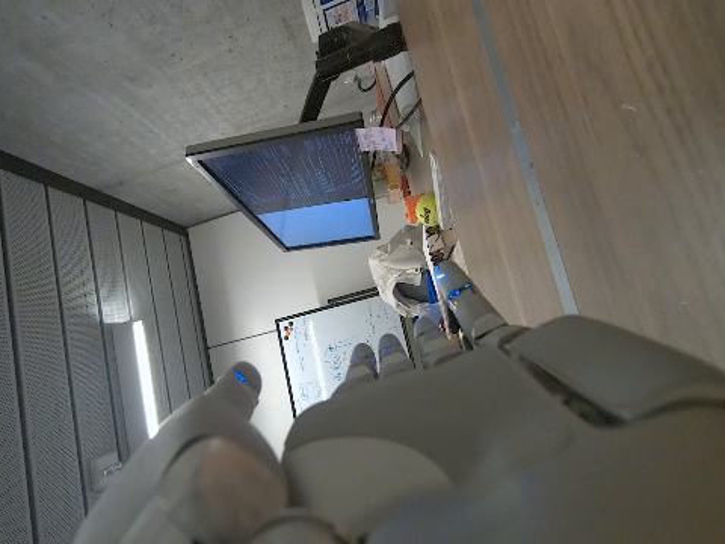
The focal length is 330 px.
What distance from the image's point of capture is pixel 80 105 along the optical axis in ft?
3.97

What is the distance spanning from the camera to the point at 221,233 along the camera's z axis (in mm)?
2485

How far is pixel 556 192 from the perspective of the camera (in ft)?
0.78

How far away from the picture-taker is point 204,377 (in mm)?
2238

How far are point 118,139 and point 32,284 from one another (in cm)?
68.1

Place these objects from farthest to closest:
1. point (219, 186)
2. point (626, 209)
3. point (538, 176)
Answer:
1. point (219, 186)
2. point (538, 176)
3. point (626, 209)

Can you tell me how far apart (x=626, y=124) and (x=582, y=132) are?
3.2cm

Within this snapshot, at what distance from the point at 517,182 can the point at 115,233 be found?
214.3cm

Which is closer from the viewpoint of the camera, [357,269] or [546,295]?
[546,295]

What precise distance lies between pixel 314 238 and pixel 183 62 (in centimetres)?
76.1

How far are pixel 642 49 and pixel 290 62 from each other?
1.43 meters

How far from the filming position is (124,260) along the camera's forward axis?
1.80 m

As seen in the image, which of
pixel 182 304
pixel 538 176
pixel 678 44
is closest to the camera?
pixel 678 44

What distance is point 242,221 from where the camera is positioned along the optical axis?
2.49 metres

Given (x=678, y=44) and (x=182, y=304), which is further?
(x=182, y=304)

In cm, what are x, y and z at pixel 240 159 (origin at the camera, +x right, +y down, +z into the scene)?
(-26.2, -21.9, 70.1)

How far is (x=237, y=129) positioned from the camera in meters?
1.62

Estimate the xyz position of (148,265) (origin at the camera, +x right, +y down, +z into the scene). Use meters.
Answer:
(-1.353, -0.038, 1.987)

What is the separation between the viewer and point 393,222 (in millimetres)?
2317

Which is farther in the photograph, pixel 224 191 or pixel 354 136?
pixel 224 191

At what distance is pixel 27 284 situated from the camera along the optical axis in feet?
4.12

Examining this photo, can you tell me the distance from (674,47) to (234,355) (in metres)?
2.51

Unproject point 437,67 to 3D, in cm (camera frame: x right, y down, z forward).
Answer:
(9.0, -23.3, 44.1)
